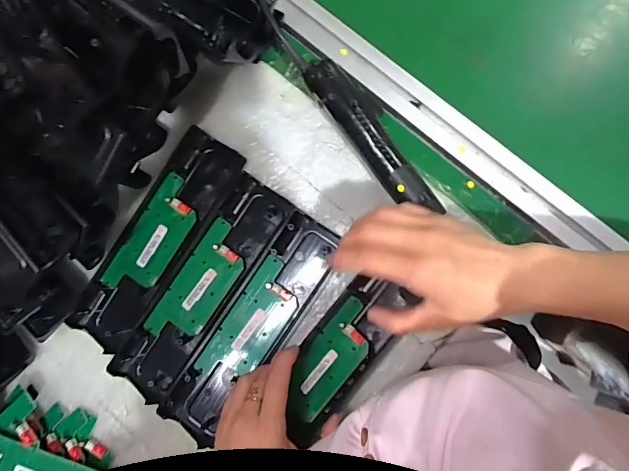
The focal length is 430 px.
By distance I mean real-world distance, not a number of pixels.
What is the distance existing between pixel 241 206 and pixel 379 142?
157 millimetres

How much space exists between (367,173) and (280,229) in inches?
4.22

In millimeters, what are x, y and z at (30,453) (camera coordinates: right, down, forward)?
(-279, 214, 417)

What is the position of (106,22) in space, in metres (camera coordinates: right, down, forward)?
(-0.173, -0.178, 0.354)

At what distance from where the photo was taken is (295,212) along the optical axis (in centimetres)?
43.0

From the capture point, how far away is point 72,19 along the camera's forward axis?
353 mm

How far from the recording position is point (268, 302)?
43.4cm

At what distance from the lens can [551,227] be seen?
426 millimetres

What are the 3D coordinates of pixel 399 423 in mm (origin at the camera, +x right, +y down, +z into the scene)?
(54, 119, 270)

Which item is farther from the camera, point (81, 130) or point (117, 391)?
point (117, 391)

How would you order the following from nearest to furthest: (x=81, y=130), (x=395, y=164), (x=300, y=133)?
(x=81, y=130) < (x=395, y=164) < (x=300, y=133)

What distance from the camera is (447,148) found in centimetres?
44.5

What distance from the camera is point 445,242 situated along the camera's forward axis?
0.31 metres

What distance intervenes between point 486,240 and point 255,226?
23.2 centimetres

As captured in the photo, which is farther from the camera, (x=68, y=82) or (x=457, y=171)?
(x=457, y=171)

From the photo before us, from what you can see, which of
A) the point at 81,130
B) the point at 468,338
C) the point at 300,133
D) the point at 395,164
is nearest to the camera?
the point at 81,130

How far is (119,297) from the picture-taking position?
457mm

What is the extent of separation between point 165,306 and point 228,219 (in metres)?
0.11

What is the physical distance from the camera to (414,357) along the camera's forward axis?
1.375 feet

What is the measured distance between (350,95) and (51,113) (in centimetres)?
26.1

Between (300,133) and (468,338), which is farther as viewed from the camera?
(468,338)

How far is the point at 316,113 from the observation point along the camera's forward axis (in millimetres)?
458

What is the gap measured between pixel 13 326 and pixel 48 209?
14.4cm
